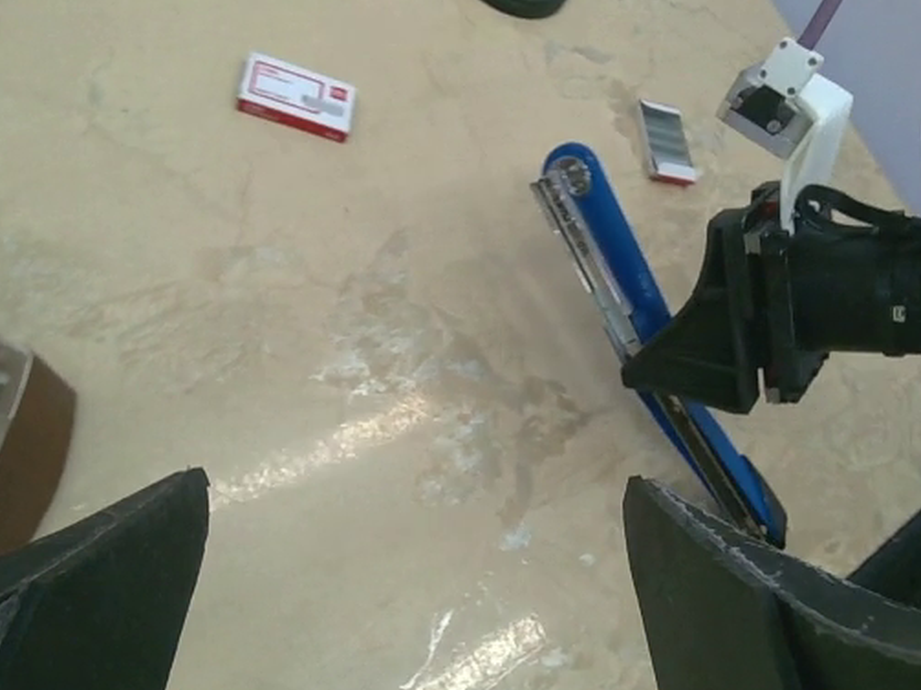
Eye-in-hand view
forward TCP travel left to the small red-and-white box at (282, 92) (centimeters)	33.8
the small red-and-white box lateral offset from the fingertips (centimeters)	left by 9.5
